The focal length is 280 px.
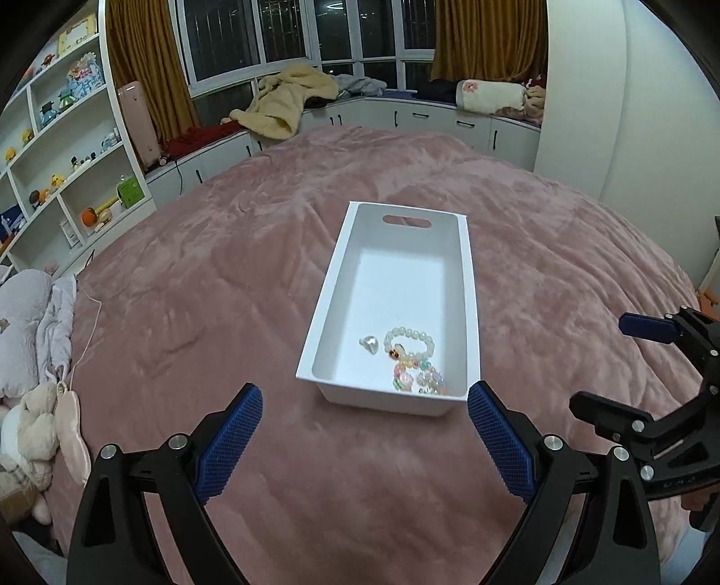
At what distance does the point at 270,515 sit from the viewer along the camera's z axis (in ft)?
0.81

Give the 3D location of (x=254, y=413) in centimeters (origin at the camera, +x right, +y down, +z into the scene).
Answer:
(-4.6, 4.4, 10.6)

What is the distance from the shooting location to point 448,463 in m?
0.28

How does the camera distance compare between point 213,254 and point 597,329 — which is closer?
point 597,329

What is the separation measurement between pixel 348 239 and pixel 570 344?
37.6cm

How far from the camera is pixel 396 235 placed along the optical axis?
1.489ft

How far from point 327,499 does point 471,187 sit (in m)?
0.72

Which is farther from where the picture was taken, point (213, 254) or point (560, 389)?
point (213, 254)

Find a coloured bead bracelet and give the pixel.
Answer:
[416,378]

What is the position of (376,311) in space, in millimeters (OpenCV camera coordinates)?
(20, 2, 416)

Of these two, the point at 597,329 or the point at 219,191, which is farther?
the point at 219,191

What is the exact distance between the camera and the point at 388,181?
2.041 ft

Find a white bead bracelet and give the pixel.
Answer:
[410,340]

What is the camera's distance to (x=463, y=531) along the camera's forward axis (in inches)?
8.67

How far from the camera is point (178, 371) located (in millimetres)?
354

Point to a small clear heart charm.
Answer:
[370,344]

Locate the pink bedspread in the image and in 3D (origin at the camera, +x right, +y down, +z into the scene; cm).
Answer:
(203, 315), at (-27.0, 0.9, 41.1)

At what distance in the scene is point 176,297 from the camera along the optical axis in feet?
1.43

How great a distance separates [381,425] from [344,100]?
2229 mm

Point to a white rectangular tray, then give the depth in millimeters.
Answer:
(468,288), 316 millimeters

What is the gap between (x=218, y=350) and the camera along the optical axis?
376 mm

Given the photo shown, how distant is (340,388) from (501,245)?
422mm
